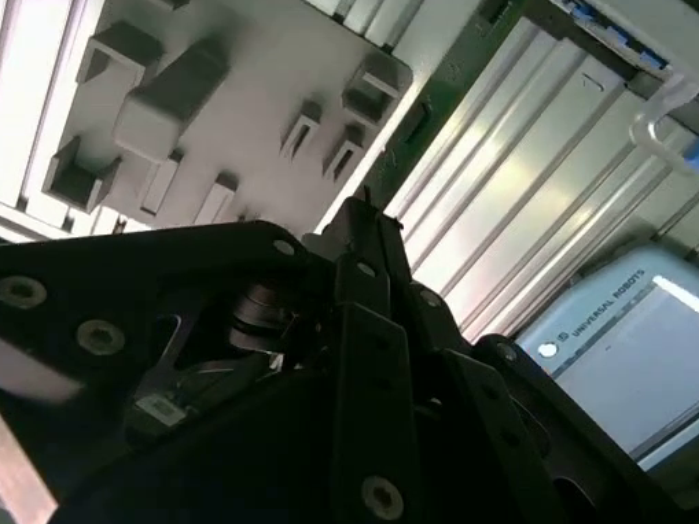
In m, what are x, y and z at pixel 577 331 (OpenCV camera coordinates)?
(0.198, 0.060, 0.478)

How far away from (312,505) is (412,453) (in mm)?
16

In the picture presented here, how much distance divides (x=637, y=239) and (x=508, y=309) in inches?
4.83

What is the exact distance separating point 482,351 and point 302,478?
6.5 cm

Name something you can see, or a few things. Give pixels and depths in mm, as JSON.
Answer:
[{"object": "green board", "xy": [448, 72], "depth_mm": 169}]

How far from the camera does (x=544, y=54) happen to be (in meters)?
0.383

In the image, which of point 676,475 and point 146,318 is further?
point 676,475

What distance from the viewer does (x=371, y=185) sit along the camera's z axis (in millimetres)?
178

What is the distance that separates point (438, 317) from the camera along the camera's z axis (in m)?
0.127

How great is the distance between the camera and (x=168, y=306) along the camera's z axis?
0.301 feet

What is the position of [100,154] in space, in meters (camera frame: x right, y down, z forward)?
(-0.193, -0.084, 0.415)

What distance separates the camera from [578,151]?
0.423 m

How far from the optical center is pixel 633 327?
1.573ft

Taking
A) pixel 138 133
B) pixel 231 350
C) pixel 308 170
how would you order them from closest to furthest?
pixel 231 350 → pixel 138 133 → pixel 308 170

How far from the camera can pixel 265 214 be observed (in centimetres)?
44.3

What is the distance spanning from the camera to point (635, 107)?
15.85 inches

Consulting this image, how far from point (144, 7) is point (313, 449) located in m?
0.368

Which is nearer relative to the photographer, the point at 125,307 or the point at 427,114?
the point at 125,307
